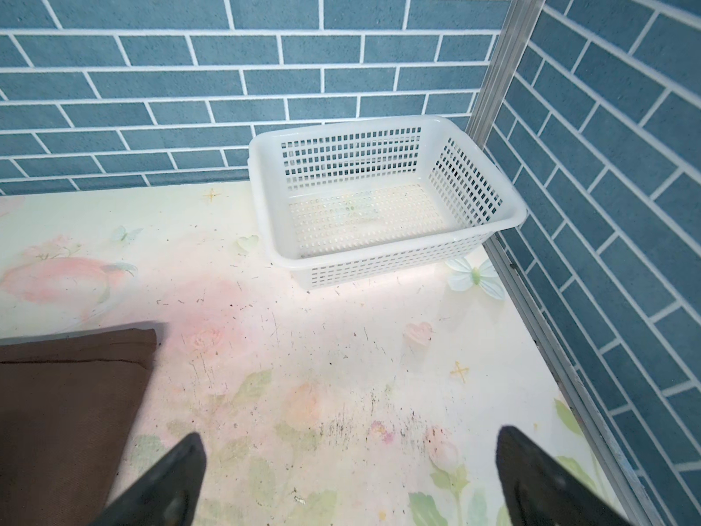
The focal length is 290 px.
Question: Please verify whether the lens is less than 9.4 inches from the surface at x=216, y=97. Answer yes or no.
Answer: no

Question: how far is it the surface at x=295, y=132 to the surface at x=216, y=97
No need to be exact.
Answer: 6 inches

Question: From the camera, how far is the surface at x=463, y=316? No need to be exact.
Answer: 17 inches

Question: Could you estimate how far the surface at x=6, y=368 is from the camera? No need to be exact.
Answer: 13 inches

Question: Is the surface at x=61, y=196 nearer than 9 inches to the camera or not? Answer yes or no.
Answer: no

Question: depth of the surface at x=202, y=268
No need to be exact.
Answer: 18 inches

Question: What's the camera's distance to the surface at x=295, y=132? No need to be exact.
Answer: 19 inches

